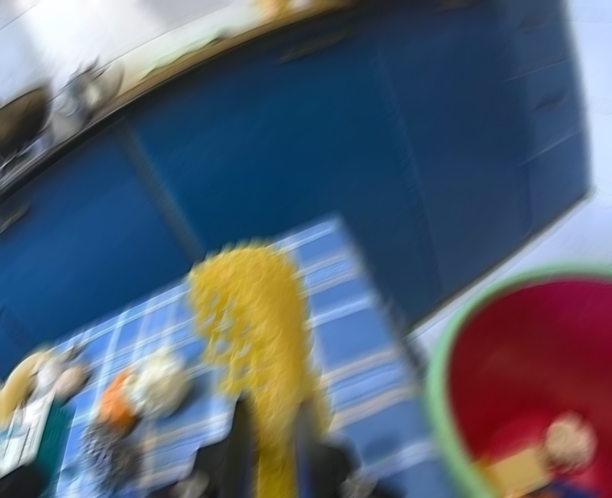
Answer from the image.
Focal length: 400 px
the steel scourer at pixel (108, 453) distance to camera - 24.6 cm
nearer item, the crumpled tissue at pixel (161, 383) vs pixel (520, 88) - the crumpled tissue at pixel (161, 383)
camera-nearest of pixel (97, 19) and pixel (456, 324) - pixel (456, 324)
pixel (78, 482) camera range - 26.8 cm
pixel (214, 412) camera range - 29.2 cm
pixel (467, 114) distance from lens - 84.4 cm
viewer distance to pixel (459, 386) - 29.3 cm
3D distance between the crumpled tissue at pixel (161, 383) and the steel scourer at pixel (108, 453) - 7.2 cm
